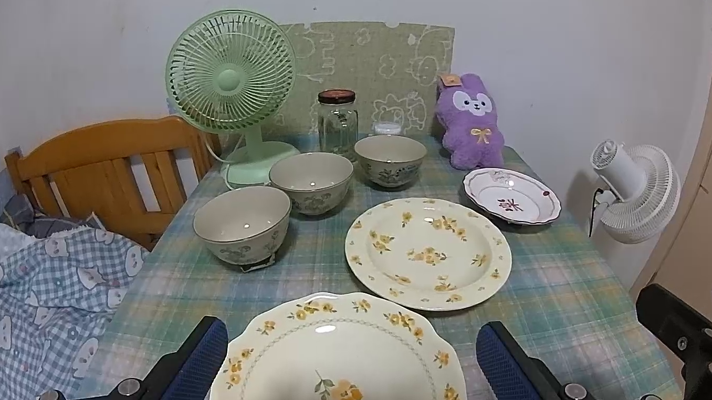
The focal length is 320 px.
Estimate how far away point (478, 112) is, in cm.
58.3
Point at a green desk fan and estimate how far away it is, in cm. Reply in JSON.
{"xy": [231, 65], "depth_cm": 41.0}
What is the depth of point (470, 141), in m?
0.585
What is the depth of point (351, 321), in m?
0.309
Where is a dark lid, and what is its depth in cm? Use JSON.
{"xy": [336, 96], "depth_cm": 55.5}
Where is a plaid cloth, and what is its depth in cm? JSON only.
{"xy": [563, 304], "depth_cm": 32.9}
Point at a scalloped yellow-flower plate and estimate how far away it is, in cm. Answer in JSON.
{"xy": [423, 252], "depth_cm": 40.7}
